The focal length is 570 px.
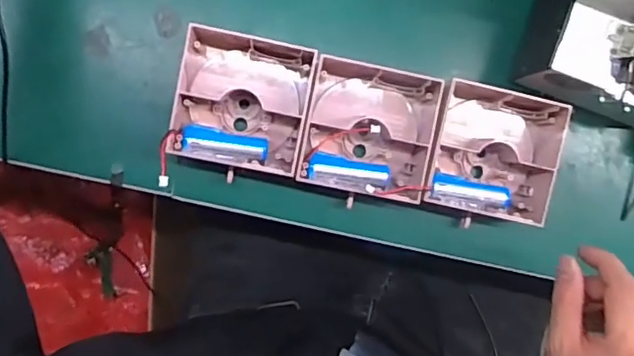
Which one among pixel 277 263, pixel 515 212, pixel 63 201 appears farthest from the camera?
pixel 63 201

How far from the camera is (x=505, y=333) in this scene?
0.64 metres

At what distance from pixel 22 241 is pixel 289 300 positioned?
0.70 meters

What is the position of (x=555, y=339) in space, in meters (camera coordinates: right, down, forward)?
(0.170, 0.115, 0.407)

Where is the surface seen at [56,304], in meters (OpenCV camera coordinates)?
(-0.487, 0.237, 1.065)

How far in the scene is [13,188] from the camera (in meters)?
1.08

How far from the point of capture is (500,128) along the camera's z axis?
1.612ft

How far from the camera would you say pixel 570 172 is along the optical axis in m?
0.50

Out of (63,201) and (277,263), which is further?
(63,201)

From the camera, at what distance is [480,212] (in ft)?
1.54

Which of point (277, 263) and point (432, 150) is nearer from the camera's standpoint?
point (432, 150)

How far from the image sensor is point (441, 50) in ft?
1.63

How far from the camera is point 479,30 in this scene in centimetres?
49.4

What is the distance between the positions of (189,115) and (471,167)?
24.2 cm

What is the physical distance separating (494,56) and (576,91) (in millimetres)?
81

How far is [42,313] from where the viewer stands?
104.9 centimetres

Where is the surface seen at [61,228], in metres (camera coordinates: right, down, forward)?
(-0.502, 0.100, 1.122)

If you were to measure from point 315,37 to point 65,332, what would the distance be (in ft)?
2.76

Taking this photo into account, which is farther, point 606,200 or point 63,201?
point 63,201

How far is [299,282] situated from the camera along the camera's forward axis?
631mm

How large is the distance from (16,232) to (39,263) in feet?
0.24

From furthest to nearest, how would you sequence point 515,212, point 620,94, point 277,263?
point 277,263, point 515,212, point 620,94

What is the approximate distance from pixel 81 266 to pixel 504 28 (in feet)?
3.10
